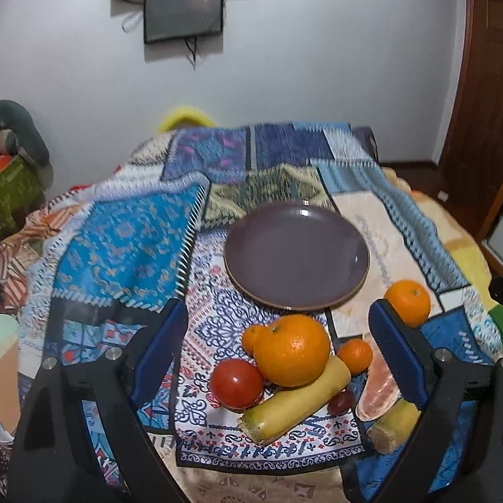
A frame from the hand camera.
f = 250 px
### Select the object that is smaller in real life: the empty purple plate seen at (297, 262) or the tomato seen at (237, 382).
a: the empty purple plate
b: the tomato
b

### The empty purple plate seen at (297, 262) remains still. In the picture, must the tomato seen at (237, 382) travel down or up to get to it?
a: down
b: up
b

### Select farther or closer: relative to the camera, which way must the empty purple plate seen at (297, 262) move to reach the tomato seen at (237, 382)?
a: closer
b: farther
a

### Ignoring horizontal offset, is the yellow corn cob down or up from the empty purple plate seen at (297, 262) in the frame?
a: up
b: down
b

### Select farther or closer: relative to the camera, which way must the yellow corn cob move to reach the empty purple plate seen at (297, 262)?
a: farther
b: closer
a

